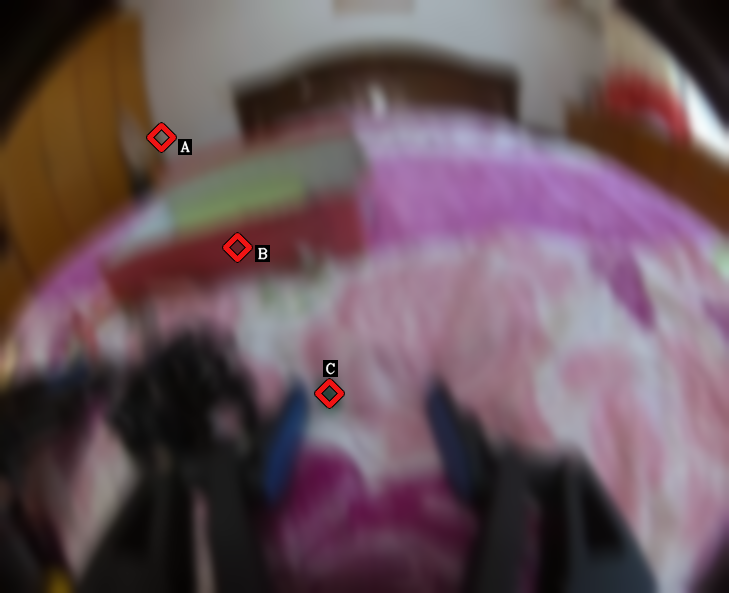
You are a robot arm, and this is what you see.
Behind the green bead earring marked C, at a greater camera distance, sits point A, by 141.5 centimeters.
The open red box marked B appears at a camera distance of 17.6 centimeters.
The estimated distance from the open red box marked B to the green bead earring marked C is 12.6 centimeters.
